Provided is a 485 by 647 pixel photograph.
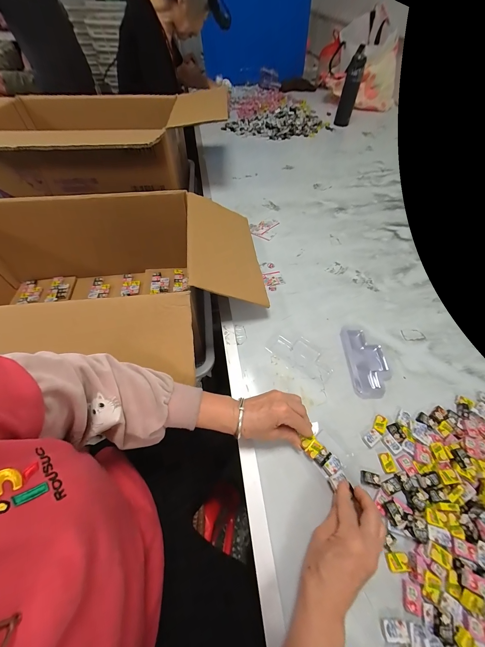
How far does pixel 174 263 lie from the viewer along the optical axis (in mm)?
772

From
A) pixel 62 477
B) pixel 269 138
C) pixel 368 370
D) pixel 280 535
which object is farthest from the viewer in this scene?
pixel 269 138

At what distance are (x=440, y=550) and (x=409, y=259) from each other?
0.592 m

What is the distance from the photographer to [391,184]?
0.860 meters

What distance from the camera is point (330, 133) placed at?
1.115 m

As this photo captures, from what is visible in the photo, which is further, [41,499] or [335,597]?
[335,597]

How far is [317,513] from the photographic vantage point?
1.105 ft

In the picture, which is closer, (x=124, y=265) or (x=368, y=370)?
(x=368, y=370)

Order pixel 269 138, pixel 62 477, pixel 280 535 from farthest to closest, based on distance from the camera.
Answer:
pixel 269 138 → pixel 280 535 → pixel 62 477

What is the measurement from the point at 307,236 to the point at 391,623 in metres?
0.710

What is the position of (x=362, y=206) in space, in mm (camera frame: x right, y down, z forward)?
(384, -375, 770)

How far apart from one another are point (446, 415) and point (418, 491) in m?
0.139

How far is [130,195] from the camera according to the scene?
1.903 feet

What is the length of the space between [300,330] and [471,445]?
0.310m

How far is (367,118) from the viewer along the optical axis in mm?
1187

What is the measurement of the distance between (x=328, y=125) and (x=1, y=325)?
145.1 cm

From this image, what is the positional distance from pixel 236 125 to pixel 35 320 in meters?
1.193

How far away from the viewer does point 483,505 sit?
318 mm

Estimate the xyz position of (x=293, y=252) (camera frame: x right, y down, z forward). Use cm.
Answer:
(13.4, -18.6, 63.4)

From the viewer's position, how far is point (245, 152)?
995 millimetres

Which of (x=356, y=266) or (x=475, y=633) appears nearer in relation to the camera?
(x=475, y=633)

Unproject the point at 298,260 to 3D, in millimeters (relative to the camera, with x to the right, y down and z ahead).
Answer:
(145, -162, 620)

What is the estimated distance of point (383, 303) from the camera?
1.780ft
